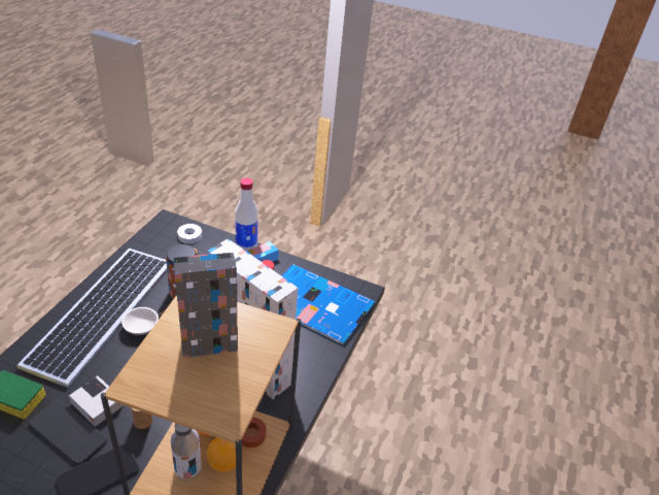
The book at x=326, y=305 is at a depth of 156 centimetres.
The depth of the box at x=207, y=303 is 95 centimetres.
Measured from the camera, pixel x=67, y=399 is 130 centimetres away.
